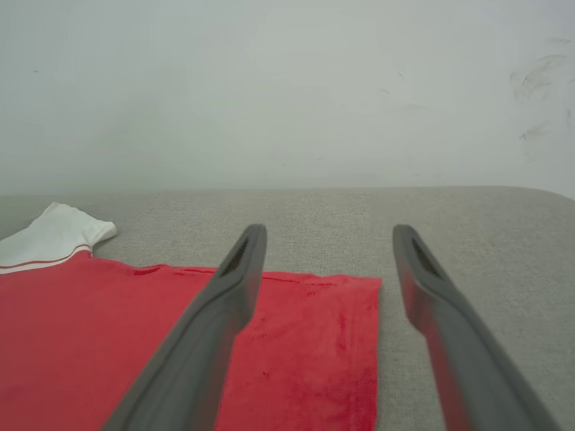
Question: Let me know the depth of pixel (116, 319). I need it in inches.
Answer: Depth: 10.7 inches.

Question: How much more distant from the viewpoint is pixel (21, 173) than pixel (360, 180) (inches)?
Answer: Looks like 5.3 inches.

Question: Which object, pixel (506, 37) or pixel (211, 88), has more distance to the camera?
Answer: Pixel (211, 88).

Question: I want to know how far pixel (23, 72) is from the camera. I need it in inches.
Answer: Depth: 23.8 inches.

